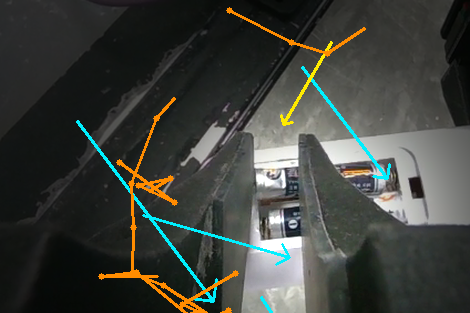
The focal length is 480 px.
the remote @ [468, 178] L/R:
right
